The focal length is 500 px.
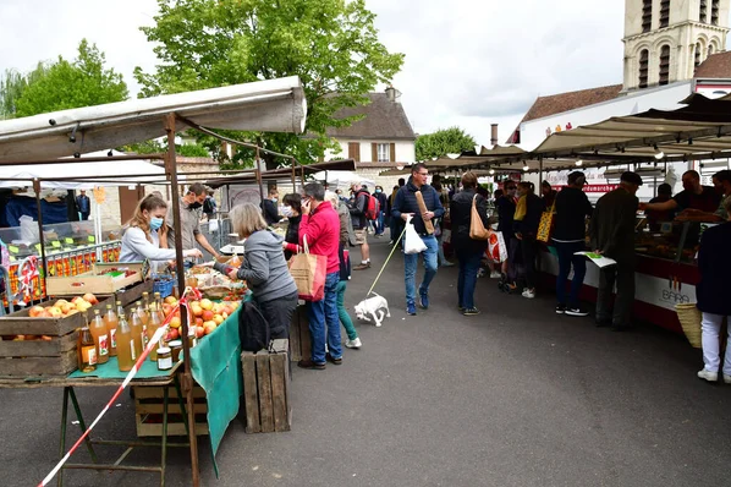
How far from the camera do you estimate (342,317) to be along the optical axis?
6023 mm

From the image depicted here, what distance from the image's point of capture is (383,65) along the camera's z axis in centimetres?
2191

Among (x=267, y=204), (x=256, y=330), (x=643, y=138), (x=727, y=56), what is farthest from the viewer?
(x=727, y=56)

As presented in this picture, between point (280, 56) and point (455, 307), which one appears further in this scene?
point (280, 56)

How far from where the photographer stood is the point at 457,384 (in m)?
5.00

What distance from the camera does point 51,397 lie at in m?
5.07

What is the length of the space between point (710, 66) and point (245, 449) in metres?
51.9

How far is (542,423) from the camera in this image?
13.6 ft

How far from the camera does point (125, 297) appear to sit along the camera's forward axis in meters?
4.14

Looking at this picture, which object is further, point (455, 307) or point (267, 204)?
point (267, 204)

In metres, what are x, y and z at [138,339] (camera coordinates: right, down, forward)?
(-1.49, 0.63, 3.25)

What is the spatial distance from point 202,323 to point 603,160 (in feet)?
38.8

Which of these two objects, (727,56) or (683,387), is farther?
(727,56)

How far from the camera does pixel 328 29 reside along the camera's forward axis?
70.5ft

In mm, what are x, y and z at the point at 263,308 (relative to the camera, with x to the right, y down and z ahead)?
(-927, 594, 4500)

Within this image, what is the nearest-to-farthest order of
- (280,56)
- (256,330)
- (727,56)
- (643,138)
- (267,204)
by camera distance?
1. (256,330)
2. (643,138)
3. (267,204)
4. (280,56)
5. (727,56)

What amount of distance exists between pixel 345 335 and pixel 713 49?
54.9 metres

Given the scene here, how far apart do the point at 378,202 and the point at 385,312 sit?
13003mm

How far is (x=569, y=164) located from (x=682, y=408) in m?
11.0

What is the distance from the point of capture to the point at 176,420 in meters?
3.97

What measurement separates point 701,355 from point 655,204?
9.40 feet

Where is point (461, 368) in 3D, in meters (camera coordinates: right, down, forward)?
(1.05, 1.37, 5.43)

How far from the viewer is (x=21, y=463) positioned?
374 cm
